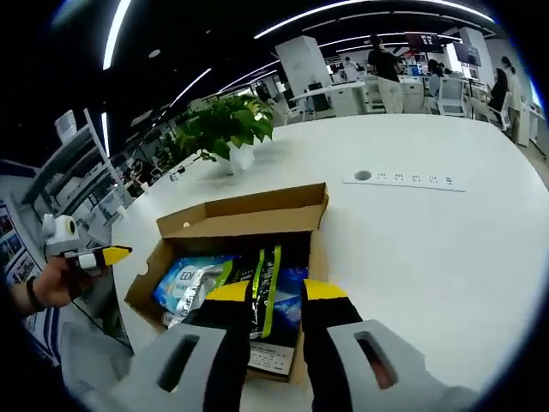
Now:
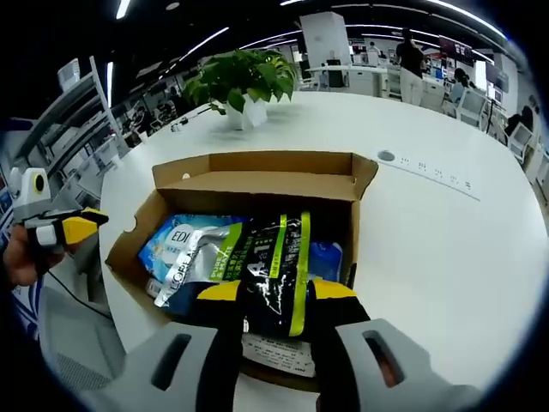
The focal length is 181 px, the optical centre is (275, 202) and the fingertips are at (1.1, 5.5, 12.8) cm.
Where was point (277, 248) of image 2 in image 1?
[256, 276]
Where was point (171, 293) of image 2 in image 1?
[181, 319]
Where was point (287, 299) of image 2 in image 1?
[261, 312]
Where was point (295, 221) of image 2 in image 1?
[271, 253]
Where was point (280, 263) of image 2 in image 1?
[257, 287]
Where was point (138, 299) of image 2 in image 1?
[156, 327]
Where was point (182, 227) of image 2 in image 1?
[187, 268]
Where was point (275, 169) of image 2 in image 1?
[260, 209]
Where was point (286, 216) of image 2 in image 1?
[263, 250]
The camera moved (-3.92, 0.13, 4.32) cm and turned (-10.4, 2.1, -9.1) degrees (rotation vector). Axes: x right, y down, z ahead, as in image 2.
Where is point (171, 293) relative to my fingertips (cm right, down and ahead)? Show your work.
Match in image 1: (181, 319)
Lens distortion: too large to triangulate
Depth ≈ 14.6 cm
Right of the camera ≈ -10.6 cm
Down from the camera ≈ 9.3 cm
Offset = (right, down, depth) - fingertips = (-10.6, 9.3, 14.6) - (1.1, 5.5, 12.8) = (-11.7, 3.8, 1.8) cm
If I closed now, would that point be between the fingertips? no
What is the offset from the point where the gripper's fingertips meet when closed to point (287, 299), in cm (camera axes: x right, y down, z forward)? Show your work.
Match in image 1: (261, 312)
Lens distortion: too large to triangulate
Depth ≈ 11.3 cm
Right of the camera ≈ 0.9 cm
Down from the camera ≈ 6.7 cm
Offset = (right, down, depth) - fingertips = (0.9, 6.7, 11.3) - (1.1, 5.5, 12.8) = (-0.2, 1.2, -1.5) cm
If I closed now, would that point be between the fingertips? maybe
